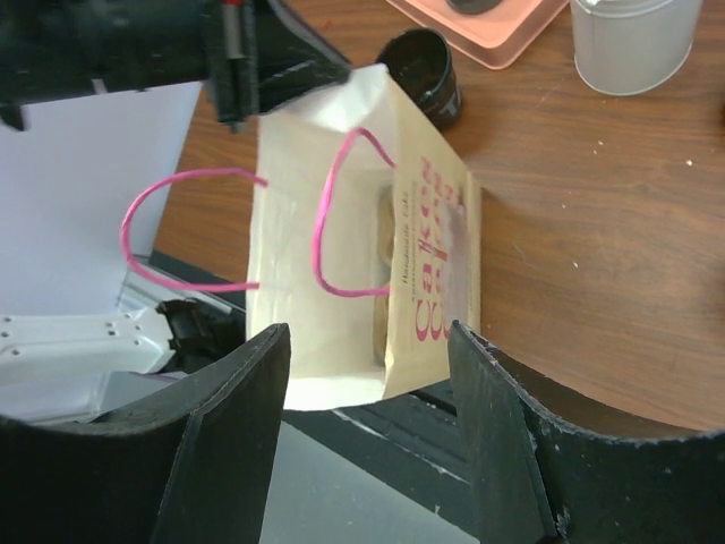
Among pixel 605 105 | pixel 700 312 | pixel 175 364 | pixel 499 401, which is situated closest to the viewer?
pixel 499 401

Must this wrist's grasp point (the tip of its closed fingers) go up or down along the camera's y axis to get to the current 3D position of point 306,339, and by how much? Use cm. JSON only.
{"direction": "down", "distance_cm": 3.0}

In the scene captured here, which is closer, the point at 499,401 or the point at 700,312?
the point at 499,401

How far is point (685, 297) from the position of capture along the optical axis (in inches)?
16.40

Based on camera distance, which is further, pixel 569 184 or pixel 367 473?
pixel 367 473

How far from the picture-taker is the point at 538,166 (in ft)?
1.614

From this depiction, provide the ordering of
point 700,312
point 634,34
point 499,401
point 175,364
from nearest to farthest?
point 499,401 → point 634,34 → point 700,312 → point 175,364

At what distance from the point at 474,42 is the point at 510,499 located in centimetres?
53.5

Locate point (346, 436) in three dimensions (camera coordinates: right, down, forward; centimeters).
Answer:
(-3.2, 19.8, 56.0)

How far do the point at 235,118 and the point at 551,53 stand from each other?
15.86 inches

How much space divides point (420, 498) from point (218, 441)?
487 mm

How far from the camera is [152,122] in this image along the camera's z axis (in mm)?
750

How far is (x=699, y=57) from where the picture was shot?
1.417ft

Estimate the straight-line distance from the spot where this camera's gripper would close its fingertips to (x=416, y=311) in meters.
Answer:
0.155

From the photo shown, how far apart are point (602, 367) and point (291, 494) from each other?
41.5 cm

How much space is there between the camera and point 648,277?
432mm

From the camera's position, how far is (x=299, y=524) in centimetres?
57.6

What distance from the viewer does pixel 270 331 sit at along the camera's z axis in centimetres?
13.5

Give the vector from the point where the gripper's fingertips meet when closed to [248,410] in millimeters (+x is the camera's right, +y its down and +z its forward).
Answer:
(-27, 12, -48)

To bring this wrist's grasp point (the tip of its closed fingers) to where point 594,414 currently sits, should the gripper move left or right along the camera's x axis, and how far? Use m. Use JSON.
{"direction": "right", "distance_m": 0.039}

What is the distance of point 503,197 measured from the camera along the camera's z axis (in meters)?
0.506

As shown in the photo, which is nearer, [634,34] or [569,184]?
[634,34]

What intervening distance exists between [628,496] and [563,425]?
0.61 inches

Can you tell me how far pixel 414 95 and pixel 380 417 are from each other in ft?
1.306

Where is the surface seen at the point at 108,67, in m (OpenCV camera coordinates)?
(-0.131, -0.105, 0.218)

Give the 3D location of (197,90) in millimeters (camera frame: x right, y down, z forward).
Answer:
(-305, -331, 776)

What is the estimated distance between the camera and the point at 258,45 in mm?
255
